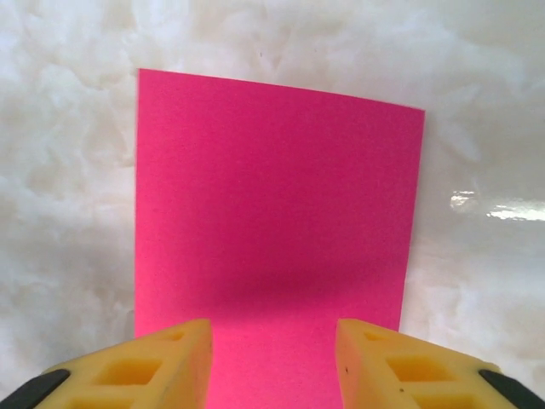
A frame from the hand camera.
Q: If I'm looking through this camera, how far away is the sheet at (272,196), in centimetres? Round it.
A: I'd estimate 12 cm.
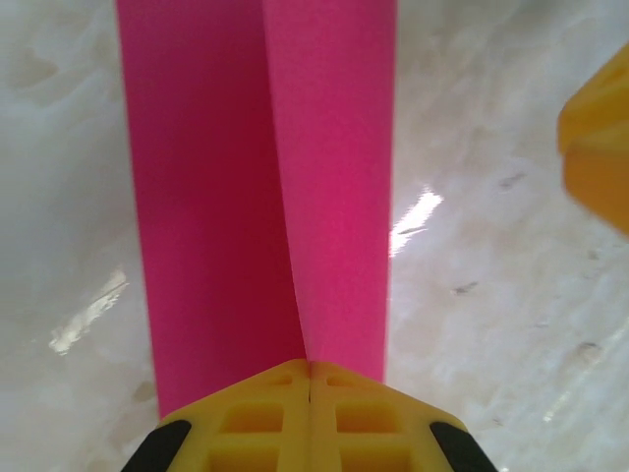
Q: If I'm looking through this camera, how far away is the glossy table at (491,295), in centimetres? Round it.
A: I'd estimate 19 cm.
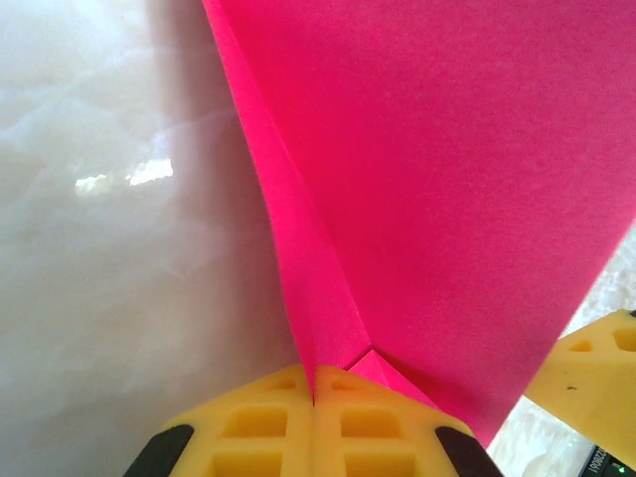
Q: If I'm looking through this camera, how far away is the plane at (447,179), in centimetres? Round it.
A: I'd estimate 8 cm.
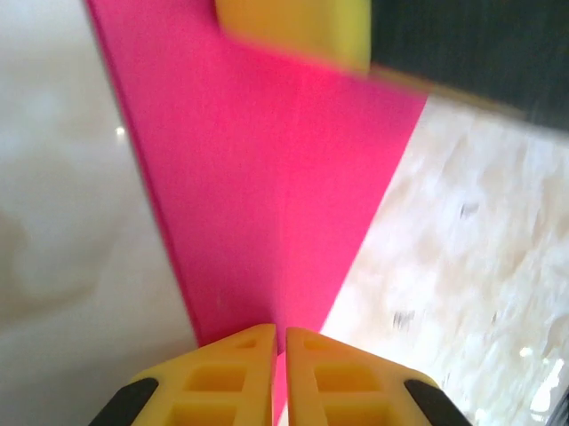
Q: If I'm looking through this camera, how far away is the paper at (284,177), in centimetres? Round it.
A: I'd estimate 9 cm.
